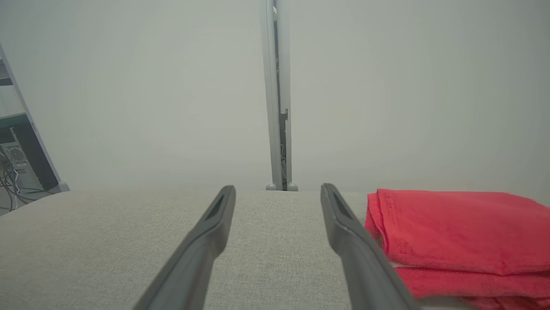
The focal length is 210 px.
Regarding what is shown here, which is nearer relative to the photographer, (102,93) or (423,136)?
(423,136)

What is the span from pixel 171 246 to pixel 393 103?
64.7 cm

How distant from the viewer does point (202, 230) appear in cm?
8.3

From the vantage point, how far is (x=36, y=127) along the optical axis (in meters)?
0.789

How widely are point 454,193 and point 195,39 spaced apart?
2.347 ft

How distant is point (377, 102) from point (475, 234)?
1.594 feet

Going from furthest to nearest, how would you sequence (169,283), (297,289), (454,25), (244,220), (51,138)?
(51,138)
(454,25)
(244,220)
(297,289)
(169,283)

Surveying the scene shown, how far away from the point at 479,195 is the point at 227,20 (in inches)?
26.96

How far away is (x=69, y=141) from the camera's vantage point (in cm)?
80.0

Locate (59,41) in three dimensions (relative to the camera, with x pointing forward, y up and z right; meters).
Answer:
(0.655, 0.433, -0.705)

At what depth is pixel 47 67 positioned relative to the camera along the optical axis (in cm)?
69.3

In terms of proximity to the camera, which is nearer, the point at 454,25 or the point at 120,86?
the point at 454,25

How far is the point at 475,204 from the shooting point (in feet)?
0.770

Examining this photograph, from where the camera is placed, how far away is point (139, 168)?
81.2cm

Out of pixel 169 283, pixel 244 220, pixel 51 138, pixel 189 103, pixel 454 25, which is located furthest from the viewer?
pixel 51 138

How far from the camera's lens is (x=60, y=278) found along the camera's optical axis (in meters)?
0.273

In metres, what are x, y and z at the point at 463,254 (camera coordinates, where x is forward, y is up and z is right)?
(0.203, -0.080, 0.186)

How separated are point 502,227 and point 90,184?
120.4cm

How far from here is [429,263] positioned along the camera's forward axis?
0.203 metres

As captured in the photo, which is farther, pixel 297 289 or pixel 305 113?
pixel 305 113

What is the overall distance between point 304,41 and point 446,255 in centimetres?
59.2

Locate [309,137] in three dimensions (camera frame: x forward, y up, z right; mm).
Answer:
(679, 113, 110)

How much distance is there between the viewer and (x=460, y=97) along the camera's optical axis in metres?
0.562
